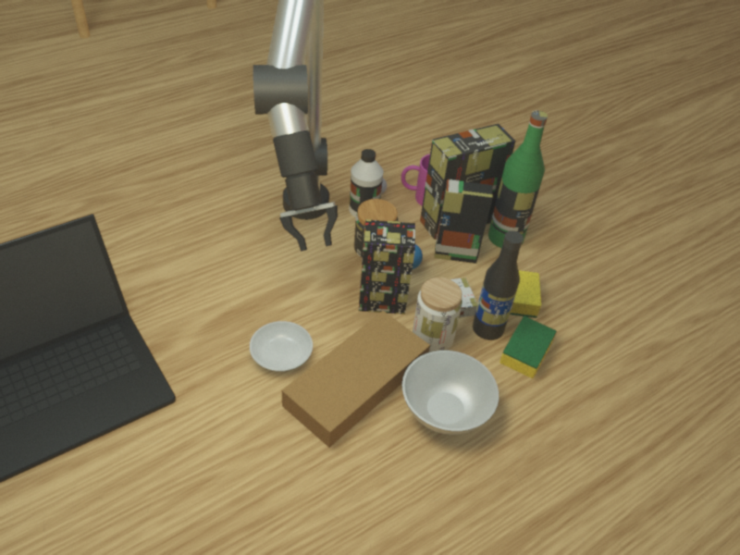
Question: closer to camera: point (435,345) or point (551,239)?
Answer: point (435,345)

Question: Find the depth of the bottle at (520,184). Measure in feet. Digits only.
Answer: 4.5

Question: Compute the depth of the box at (387,265) in camera coordinates. Measure in feet. Digits only.
Answer: 4.1

Question: Taking depth into account, what's the distance between the bottle at (520,184) and the box at (387,265)? Measure in feet. Digits only.
Answer: 1.1

Question: How far is point (329,48) from where the picture was taken? Measure in feet. Digits only.
Answer: 6.6

Question: Depth estimate for point (93,381), please. Measure in feet. Digits only.
Answer: 3.9

Question: Which is farther from the spot the photo was taken from, point (690,230) or point (55,414)?
Answer: point (690,230)

Question: What is the depth value of point (101,340)? Measure in feet. Digits only.
Answer: 4.1

